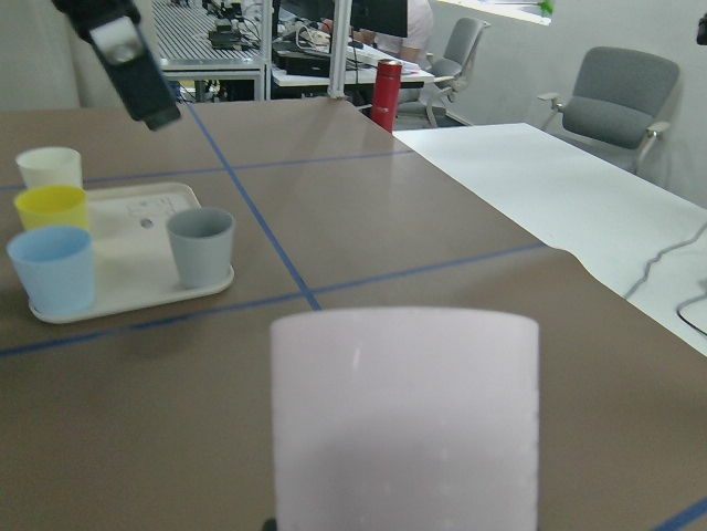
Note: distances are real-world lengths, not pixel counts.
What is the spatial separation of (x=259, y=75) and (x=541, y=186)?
1.129m

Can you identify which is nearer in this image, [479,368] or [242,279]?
[479,368]

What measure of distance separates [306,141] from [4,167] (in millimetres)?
545

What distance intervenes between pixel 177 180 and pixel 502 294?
22.25 inches

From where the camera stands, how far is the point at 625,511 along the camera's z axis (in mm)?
426

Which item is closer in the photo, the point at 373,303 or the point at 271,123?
the point at 373,303

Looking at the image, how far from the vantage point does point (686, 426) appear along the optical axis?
1.673ft

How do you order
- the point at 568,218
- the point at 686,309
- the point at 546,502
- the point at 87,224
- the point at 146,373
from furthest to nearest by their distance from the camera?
1. the point at 568,218
2. the point at 686,309
3. the point at 87,224
4. the point at 146,373
5. the point at 546,502

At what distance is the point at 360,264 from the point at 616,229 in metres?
0.684

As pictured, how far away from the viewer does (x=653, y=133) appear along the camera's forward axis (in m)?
2.357

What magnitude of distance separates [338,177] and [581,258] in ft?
1.612

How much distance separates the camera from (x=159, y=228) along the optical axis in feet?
2.401

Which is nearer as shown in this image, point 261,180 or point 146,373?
point 146,373

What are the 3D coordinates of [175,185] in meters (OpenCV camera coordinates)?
(-0.296, -0.129, 0.843)

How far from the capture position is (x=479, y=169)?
131.4cm

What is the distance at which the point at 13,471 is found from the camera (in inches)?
15.93

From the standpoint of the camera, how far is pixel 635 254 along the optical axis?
1.011 metres

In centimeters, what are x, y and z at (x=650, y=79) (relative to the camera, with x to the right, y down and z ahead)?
(139.7, -87.3, 240.9)

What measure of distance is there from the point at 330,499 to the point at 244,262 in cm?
59.1

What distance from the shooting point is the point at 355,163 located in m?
1.008

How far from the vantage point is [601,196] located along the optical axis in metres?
1.246

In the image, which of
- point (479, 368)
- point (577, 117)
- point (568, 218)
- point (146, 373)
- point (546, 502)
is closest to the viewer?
point (479, 368)

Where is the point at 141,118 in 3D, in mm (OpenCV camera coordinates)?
(-173, -118, 416)
